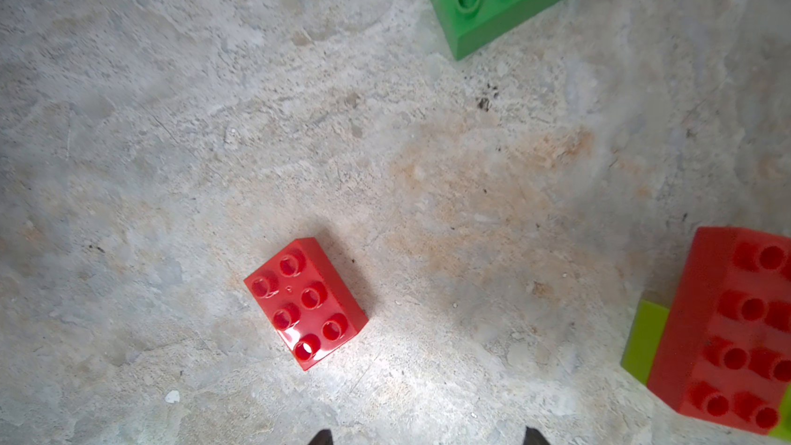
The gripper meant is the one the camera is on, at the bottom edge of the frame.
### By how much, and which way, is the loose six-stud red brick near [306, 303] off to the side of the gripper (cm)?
5.3 centimeters to the left

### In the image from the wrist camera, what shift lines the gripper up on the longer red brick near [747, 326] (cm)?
10.9 centimeters to the right, 2.2 centimeters up

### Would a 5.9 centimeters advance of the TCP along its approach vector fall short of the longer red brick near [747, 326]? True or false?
false

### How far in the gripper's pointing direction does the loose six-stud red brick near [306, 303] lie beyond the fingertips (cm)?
5.4 centimeters

